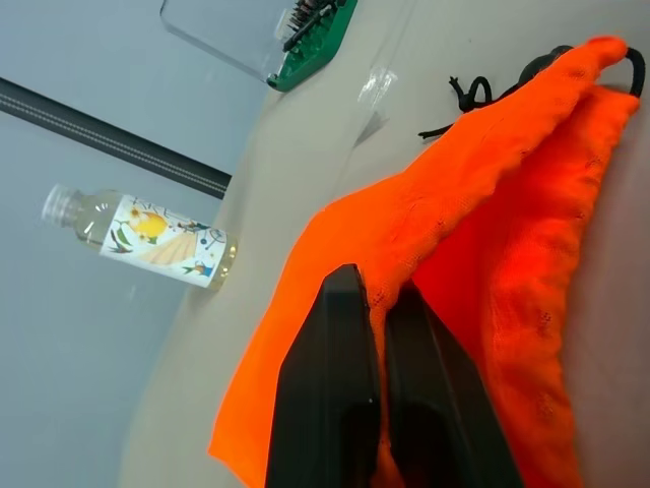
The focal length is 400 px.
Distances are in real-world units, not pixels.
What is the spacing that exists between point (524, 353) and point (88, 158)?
0.760 meters

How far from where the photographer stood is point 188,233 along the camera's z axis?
400 mm

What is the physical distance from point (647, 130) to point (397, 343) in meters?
0.088

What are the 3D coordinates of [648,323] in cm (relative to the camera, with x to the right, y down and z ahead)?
(6.8, 1.6, 8.2)

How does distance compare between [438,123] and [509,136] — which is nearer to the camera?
[509,136]

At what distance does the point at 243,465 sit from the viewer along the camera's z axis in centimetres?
17.3

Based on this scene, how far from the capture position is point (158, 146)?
2.357 ft

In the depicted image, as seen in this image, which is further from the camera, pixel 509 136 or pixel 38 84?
pixel 38 84

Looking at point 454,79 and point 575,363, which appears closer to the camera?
point 575,363

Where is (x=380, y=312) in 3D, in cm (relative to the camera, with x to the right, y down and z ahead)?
(1.0, 1.2, 7.1)

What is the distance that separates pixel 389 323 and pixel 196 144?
737 mm

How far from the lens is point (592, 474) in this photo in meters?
0.080

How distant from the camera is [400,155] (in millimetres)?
203

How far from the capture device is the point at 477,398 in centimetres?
6.0

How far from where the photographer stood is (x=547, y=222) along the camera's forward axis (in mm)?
94

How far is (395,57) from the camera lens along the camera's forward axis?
0.251 m

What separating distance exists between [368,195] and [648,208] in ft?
0.342

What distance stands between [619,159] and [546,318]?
47 millimetres

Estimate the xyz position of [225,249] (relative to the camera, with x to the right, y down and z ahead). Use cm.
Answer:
(-10.1, 0.4, 41.9)

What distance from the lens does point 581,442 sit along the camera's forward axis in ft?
0.270

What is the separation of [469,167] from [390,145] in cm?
13.0

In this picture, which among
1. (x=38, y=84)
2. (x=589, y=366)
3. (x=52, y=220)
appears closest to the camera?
(x=589, y=366)

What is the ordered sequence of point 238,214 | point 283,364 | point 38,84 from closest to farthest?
1. point 283,364
2. point 238,214
3. point 38,84
